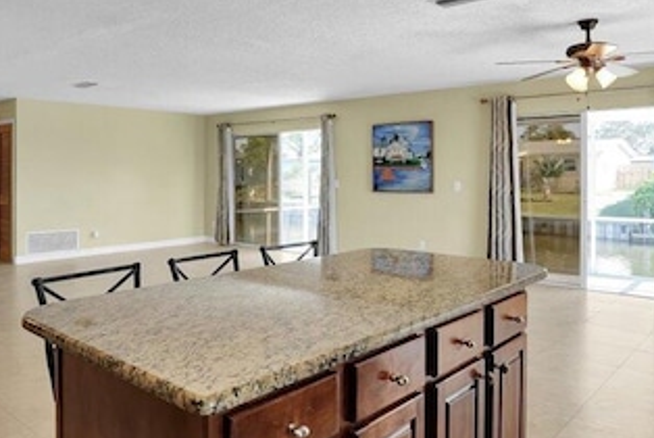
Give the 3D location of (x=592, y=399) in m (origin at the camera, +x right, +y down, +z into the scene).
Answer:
(1.56, 1.05, 3.56)

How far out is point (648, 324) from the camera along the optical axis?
522cm

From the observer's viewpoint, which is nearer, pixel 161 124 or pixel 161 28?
pixel 161 28

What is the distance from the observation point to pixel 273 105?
29.4ft

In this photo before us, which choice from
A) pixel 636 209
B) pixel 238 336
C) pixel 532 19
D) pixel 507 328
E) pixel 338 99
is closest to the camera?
pixel 238 336

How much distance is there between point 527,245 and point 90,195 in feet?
21.0

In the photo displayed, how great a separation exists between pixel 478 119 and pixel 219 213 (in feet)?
16.0

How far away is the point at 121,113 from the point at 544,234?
6.56 meters

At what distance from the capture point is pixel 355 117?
8448 mm

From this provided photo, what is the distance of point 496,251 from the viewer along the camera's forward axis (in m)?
7.03

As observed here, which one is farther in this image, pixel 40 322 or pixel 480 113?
pixel 480 113

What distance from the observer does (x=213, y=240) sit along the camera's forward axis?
10370 mm

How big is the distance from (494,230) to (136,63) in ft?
14.7

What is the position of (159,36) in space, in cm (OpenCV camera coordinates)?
(-133, -145, 440)

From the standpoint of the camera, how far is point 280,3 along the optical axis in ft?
11.8

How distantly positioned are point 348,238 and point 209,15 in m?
5.21

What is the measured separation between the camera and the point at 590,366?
4.14m

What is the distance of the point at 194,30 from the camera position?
422cm

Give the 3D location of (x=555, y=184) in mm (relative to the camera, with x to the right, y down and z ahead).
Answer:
(2608, -420, 6754)

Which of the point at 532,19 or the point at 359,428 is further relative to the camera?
the point at 532,19

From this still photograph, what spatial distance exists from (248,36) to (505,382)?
3295 mm

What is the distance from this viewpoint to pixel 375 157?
8237 mm

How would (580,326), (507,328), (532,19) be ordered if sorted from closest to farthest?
(507,328) → (532,19) → (580,326)
